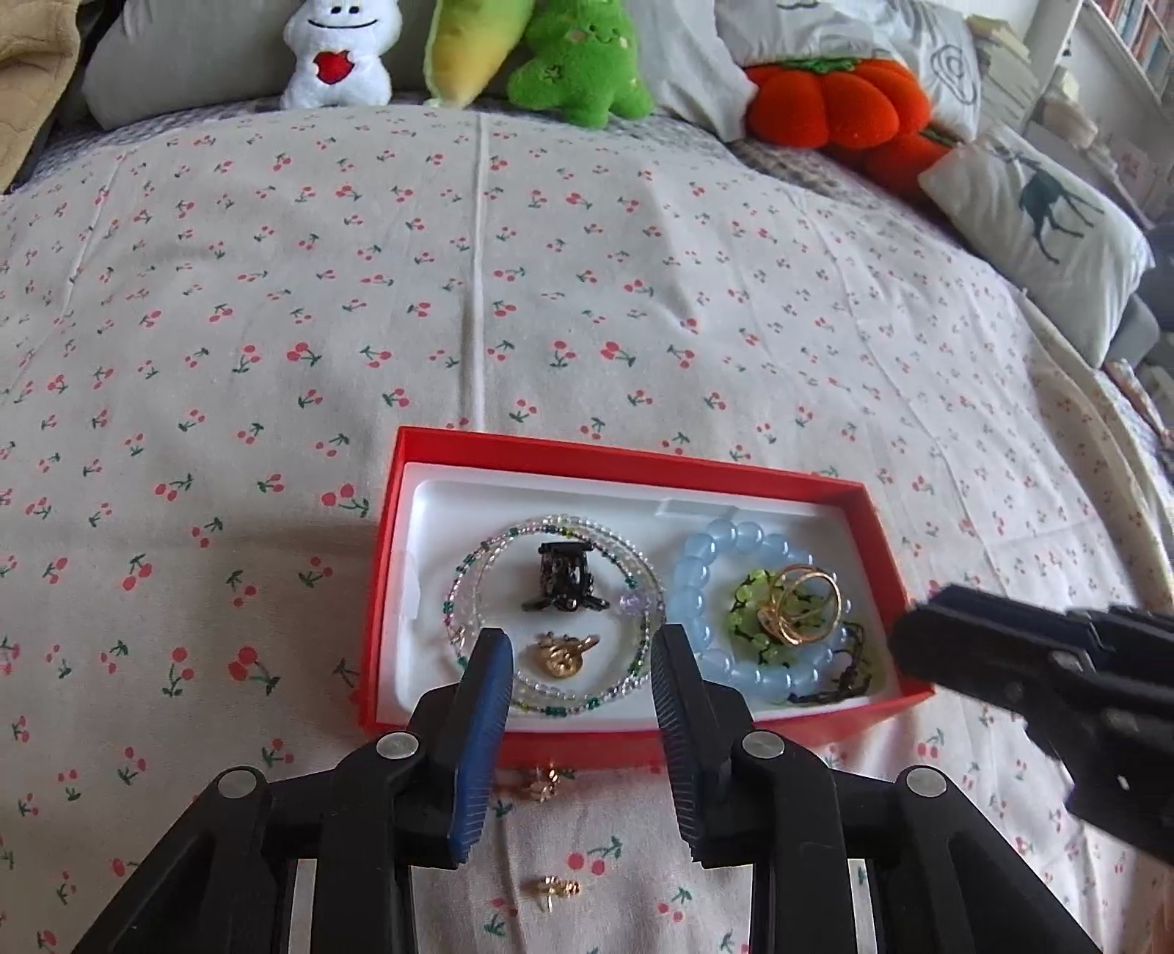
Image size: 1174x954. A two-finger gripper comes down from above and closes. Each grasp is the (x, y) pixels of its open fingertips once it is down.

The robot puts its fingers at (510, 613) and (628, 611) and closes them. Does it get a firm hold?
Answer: No

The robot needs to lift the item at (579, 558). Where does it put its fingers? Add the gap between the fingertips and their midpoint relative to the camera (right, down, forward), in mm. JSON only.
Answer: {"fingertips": [[555, 511], [573, 649]], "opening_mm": 46, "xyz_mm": [-7, 25, 161]}

